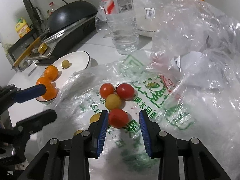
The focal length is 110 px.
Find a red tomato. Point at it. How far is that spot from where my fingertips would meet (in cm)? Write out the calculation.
Where the fingertips would meet: at (124, 114), depth: about 12.9 cm
Red tomato: at (118, 118), depth: about 13.7 cm
Forward = object depth - fingertip depth = 13.7 - 12.9 = 0.8 cm
Right of the fingertips: about -0.8 cm
Down from the fingertips: about 0.8 cm
Distance = sqrt(forward^2 + right^2 + down^2) = sqrt(0.8^2 + (-0.8)^2 + 0.8^2) = 1.4 cm
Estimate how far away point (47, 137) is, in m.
0.152
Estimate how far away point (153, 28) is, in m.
0.261
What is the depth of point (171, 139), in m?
0.069
